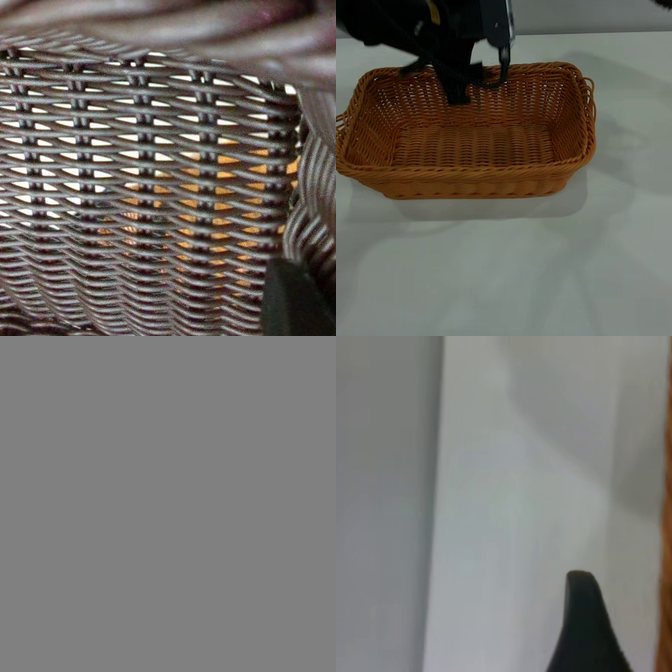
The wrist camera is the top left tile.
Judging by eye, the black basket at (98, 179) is 0.189 m from the camera.
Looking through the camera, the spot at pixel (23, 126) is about 0.188 m away.
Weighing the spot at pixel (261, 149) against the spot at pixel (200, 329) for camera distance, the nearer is the spot at pixel (261, 149).
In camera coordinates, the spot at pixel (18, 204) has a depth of 0.203 m.
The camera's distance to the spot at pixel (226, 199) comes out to 0.178 m.
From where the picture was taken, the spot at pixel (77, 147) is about 0.187 m away.
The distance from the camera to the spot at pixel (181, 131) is 0.176 m.
